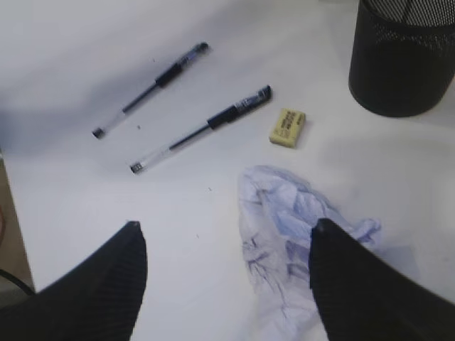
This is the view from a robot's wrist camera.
The horizontal direction the eraser located at (285,134) must move in the image to reach the pen holder located at (402,72) is right.
Considering only the image's vertical axis, the way the eraser located at (285,134) lies from the pen holder located at (402,72) is down.
